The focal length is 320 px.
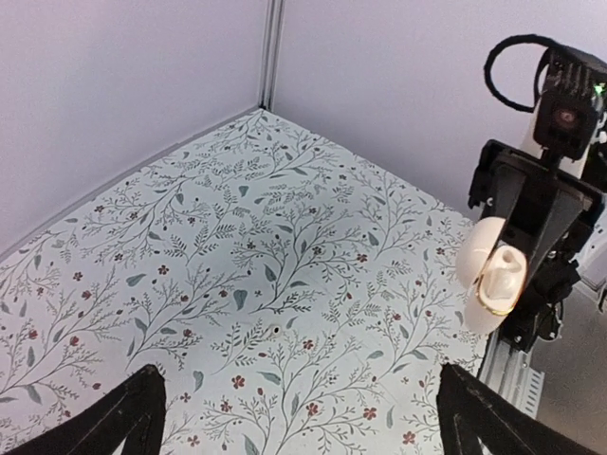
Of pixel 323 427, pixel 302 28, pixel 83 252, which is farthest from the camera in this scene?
pixel 302 28

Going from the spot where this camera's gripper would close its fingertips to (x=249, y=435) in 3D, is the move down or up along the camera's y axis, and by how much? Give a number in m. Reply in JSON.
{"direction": "down", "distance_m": 0.193}

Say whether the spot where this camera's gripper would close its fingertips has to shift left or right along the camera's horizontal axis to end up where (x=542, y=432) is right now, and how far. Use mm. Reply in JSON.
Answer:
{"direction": "right", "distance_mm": 54}

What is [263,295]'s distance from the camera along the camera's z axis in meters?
0.45

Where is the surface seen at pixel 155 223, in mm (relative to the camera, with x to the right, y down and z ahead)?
(-245, 0, 507)

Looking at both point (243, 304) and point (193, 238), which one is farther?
point (193, 238)

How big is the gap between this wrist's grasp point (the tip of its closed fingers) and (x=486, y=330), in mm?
105

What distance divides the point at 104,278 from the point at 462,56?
29.17 inches

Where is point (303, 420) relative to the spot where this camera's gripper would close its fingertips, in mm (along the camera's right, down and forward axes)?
(2, 184, 244)

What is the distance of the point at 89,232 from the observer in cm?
46.9

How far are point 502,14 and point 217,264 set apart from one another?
66.8 centimetres

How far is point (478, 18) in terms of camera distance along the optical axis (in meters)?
0.46

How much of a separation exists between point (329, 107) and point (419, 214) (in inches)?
13.94

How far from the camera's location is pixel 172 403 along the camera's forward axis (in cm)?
32.5

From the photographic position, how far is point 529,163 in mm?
180

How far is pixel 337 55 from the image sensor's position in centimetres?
68.2

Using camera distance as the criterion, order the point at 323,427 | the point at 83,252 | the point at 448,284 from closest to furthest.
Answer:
the point at 323,427, the point at 83,252, the point at 448,284

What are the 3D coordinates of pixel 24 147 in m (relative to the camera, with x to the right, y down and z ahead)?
(-0.444, -0.122, 0.378)

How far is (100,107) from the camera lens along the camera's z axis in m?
0.47

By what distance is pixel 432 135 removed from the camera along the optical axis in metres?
0.65

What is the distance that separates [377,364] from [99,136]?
1.955 feet

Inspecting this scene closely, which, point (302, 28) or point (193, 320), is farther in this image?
point (302, 28)

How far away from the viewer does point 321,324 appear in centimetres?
43.2

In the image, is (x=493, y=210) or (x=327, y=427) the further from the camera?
(x=327, y=427)

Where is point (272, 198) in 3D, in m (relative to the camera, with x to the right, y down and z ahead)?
(-0.051, -0.045, 0.589)

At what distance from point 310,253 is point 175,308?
22.4 centimetres

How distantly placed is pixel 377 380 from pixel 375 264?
0.636 ft
